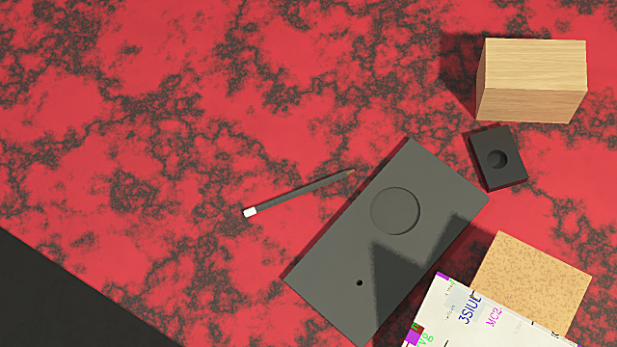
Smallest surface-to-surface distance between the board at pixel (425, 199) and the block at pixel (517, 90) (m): 0.066
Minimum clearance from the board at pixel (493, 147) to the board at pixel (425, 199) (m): 0.006
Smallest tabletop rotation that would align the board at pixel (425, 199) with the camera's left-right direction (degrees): 48
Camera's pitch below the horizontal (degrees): 70
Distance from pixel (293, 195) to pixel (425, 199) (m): 0.143
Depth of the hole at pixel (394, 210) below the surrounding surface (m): 0.005
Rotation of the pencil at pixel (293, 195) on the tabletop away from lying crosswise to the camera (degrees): 21
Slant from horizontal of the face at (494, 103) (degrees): 90
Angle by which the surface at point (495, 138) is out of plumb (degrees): 90
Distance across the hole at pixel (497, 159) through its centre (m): 0.022
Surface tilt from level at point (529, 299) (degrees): 0
